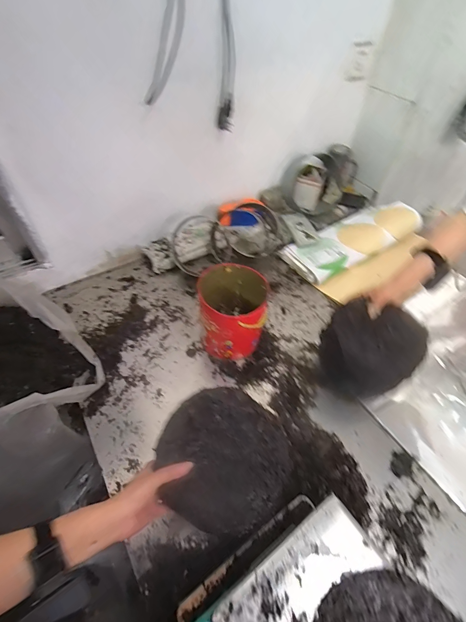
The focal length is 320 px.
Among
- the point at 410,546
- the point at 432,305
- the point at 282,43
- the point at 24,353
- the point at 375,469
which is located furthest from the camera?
the point at 432,305

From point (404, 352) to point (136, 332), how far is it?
647 millimetres

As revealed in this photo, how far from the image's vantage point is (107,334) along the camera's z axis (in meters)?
0.858

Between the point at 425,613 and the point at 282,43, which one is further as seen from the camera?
the point at 282,43

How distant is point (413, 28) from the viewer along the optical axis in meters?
0.915

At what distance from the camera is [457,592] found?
1.852 ft

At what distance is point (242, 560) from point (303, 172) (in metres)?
1.083

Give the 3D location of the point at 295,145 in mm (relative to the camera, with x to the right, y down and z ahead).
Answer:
(211, -554, 1088)

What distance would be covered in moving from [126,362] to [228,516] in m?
0.468

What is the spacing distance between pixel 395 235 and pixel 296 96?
1.786ft

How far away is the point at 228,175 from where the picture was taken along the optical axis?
1034 millimetres

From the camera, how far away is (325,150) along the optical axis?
114.9cm

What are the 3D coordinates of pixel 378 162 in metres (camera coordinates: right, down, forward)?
(0.512, -0.522, 1.142)

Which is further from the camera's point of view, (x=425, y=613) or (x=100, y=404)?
(x=100, y=404)

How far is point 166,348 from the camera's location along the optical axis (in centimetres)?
84.7

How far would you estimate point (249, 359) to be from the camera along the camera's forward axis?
83.1cm

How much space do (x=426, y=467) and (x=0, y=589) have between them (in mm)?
752

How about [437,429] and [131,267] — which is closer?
[437,429]

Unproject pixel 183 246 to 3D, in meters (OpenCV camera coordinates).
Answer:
(-0.158, -0.203, 1.024)

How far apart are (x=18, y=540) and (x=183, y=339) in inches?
21.46

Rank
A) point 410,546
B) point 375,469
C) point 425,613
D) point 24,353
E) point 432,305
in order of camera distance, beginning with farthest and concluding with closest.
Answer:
point 432,305
point 24,353
point 375,469
point 410,546
point 425,613

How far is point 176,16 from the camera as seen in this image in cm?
66.4

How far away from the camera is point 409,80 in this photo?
1001mm
